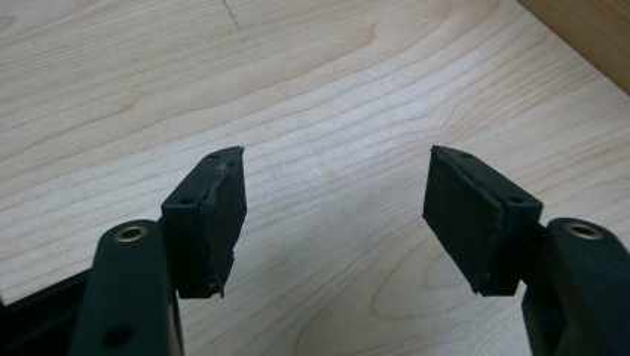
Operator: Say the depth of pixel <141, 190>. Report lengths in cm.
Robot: 13.3 cm
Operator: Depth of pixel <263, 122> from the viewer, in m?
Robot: 0.149 m
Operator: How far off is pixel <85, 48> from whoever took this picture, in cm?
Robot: 17.1 cm
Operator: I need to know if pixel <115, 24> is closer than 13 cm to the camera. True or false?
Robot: false
